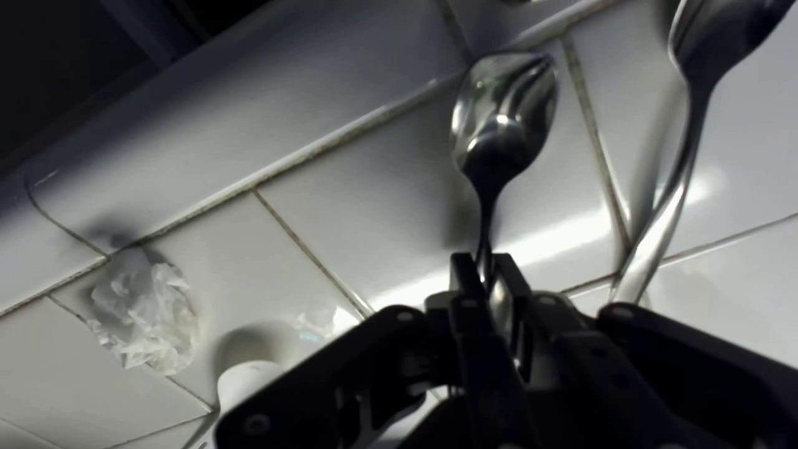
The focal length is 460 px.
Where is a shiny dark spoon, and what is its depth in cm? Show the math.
Pixel: (504, 118)
Opposite edges: (450, 143), (526, 168)
Size in pixels = √((526 - 450)² + (168 - 143)²) = 80 px
Physical size ≈ 2.5 cm
Depth = focal length · physical size / size in pixels = 460 · 2.5 / 80 = 14.4 cm
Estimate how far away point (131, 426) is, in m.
0.270
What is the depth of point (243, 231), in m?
0.175
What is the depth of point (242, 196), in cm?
16.5
